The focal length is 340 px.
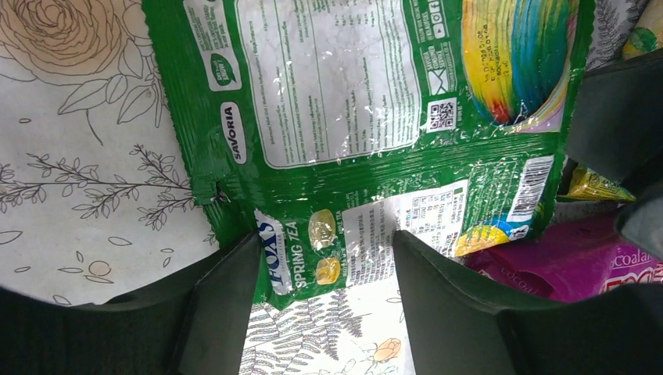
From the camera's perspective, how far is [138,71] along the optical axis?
0.12 meters

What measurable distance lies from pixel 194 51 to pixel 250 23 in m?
0.02

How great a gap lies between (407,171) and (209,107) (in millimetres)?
75

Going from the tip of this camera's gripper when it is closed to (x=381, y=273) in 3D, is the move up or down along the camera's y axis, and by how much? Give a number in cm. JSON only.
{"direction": "down", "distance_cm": 2.0}

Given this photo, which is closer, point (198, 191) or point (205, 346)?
point (205, 346)

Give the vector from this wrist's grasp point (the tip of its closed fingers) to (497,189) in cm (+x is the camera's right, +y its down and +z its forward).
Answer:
(7.7, -1.9, 0.3)

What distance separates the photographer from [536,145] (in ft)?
0.47

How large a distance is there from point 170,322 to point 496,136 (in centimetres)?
12.9

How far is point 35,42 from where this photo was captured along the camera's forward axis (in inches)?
4.15

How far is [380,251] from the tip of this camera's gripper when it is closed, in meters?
0.02

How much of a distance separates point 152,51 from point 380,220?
10.5 cm

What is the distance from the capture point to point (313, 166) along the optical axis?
0.12 metres

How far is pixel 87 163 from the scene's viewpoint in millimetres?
121

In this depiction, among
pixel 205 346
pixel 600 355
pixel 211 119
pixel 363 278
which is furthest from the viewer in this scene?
pixel 363 278

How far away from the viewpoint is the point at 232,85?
104mm

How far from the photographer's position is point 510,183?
15.2cm

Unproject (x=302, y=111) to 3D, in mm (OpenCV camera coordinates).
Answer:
(-10, -26, 109)

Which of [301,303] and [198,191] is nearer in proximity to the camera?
[198,191]

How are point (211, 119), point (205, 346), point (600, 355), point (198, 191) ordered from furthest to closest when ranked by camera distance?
point (198, 191) → point (211, 119) → point (205, 346) → point (600, 355)

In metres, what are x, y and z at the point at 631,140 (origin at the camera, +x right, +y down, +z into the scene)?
(0.139, -0.024, 0.154)

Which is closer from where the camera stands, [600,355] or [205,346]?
[600,355]

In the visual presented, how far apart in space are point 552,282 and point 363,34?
0.14 meters

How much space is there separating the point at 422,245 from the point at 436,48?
0.230 feet

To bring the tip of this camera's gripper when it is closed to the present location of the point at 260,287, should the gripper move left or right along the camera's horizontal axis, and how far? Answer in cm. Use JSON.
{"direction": "left", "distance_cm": 2.9}

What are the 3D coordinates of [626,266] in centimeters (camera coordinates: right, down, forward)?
(15.1, 3.9, 17.1)

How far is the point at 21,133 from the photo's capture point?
11.2 centimetres

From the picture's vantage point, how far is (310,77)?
10.7cm
